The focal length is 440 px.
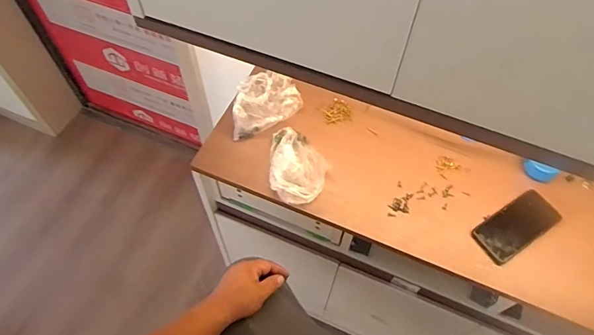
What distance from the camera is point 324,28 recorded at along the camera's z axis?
0.581 m

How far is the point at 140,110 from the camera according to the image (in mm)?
2321

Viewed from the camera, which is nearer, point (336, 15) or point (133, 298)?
point (336, 15)

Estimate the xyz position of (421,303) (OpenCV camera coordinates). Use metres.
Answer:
(0.342, 0.375, 1.205)

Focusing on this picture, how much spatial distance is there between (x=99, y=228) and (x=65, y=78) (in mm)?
961

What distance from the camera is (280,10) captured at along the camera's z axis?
586mm

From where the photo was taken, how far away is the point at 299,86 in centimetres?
97.5

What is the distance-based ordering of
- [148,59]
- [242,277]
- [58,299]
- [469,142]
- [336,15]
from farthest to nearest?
[58,299] → [148,59] → [469,142] → [242,277] → [336,15]

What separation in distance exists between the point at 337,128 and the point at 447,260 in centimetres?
35.3

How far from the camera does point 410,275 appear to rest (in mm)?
984

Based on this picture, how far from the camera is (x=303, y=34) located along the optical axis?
59.1 centimetres

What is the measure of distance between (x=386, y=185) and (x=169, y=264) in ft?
5.158

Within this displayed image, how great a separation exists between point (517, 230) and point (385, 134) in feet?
1.051

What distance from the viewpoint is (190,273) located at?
2.087 meters

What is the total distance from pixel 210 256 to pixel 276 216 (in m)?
1.182

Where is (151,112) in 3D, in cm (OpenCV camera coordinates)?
(-76.7, -28.7, 229.8)

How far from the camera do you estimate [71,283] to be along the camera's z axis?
2.208 m

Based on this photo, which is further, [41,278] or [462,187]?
[41,278]

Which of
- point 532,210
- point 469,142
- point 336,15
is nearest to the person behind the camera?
point 336,15

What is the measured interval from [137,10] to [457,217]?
2.148 ft

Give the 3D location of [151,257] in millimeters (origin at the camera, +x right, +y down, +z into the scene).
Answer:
(-726, 448, 2184)

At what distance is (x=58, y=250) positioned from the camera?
2278 mm

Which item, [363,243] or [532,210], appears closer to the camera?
[532,210]
